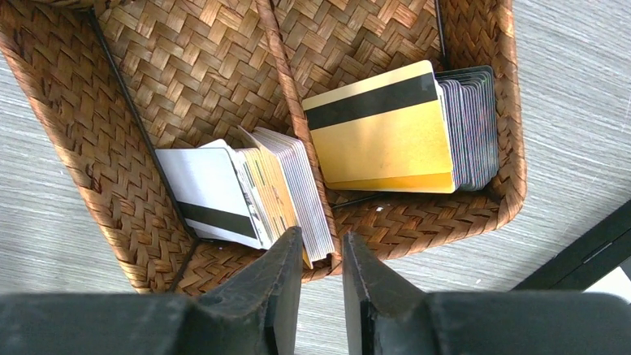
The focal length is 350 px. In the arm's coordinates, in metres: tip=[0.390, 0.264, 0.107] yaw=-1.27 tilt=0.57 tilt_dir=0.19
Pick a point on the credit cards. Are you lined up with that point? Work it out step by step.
Credit cards: at (287, 187)
Spot straight below the gripper: (320, 229)
Offset right in the image ≈ -0.014 m
Offset up in the image ≈ 0.019 m
Image right, in the arm's axes = (cos(yaw), sin(yaw)) = (cos(-1.27), sin(-1.27)) = (0.296, -0.955)
Image up, in the arm's axes = (-sin(yaw), cos(yaw)) = (0.955, 0.296)
Move = offset right * image right + offset up * image up = -0.014 * (0.296, -0.955) + 0.019 * (0.955, 0.296) = (0.014, 0.019) m
New position = tip + move = (0.390, 0.264) + (0.014, 0.019) = (0.404, 0.283) m
Distance to move = sqrt(0.014^2 + 0.019^2) = 0.024 m
Lined up (within 0.02 m)? 0.024 >= 0.02, so no
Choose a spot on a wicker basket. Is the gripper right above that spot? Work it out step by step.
Wicker basket: at (502, 122)
Spot straight below the gripper: (320, 229)
Offset right in the image ≈ 0.082 m
Offset up in the image ≈ 0.046 m
Image right, in the arm's axes = (cos(yaw), sin(yaw)) = (cos(-1.27), sin(-1.27)) = (0.296, -0.955)
Image up, in the arm's axes = (-sin(yaw), cos(yaw)) = (0.955, 0.296)
Move = offset right * image right + offset up * image up = 0.082 * (0.296, -0.955) + 0.046 * (0.955, 0.296) = (0.068, -0.065) m
New position = tip + move = (0.390, 0.264) + (0.068, -0.065) = (0.458, 0.199) m
Distance to move = sqrt(0.068^2 + (-0.065)^2) = 0.094 m
Lined up (within 0.02 m)? 0.094 >= 0.02, so no
